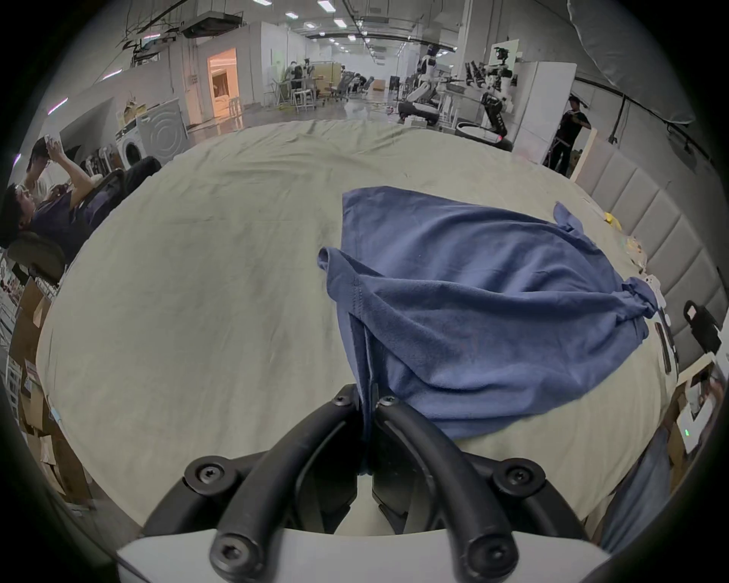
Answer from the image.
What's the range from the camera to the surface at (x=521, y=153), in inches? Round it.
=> 84
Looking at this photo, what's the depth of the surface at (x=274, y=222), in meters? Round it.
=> 0.26
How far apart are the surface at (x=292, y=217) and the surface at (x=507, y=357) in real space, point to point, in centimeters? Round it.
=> 29
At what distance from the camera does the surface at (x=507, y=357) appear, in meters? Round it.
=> 0.15
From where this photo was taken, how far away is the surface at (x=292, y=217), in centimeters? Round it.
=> 27
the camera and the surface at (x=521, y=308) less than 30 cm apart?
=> yes
